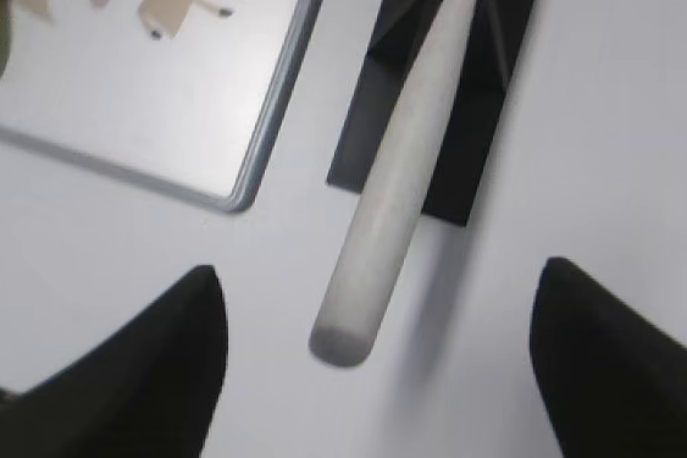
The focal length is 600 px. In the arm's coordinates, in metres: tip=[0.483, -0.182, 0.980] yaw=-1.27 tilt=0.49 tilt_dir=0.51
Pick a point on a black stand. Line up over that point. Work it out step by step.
Black stand: at (491, 36)
Spot straight below the gripper: (398, 281)
Gap right in the picture ≈ 0.034 m
Gap up in the picture ≈ 0.091 m
Picture right, in the arm's axes = (cos(yaw), sin(yaw)) = (cos(-1.27), sin(-1.27)) = (0.296, -0.955)
Picture up, in the arm's axes = (-sin(yaw), cos(yaw)) = (0.955, 0.296)
Move = gap right × picture right + gap up × picture up = 0.034 × (0.296, -0.955) + 0.091 × (0.955, 0.296) = (0.097, -0.006) m
Goal = tip + move = (0.483, -0.182) + (0.097, -0.006) = (0.580, -0.188) m
Distance to move = √(0.097² + (-0.006)²) = 0.097 m
Lined up before the move (within 0.02 m)? 0.097 ≥ 0.02, so no
